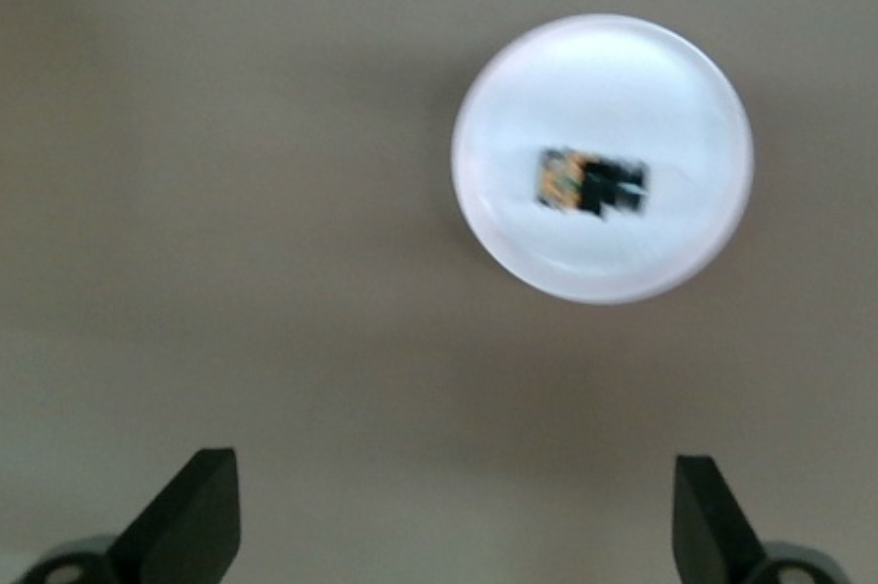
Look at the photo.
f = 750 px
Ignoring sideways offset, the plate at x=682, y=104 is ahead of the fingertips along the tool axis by 0.310 m.
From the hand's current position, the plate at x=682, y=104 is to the right.
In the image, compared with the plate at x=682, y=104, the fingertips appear lower.
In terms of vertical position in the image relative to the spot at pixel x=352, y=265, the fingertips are further down.
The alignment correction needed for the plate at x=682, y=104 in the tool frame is 0.120 m right and 0.085 m up.
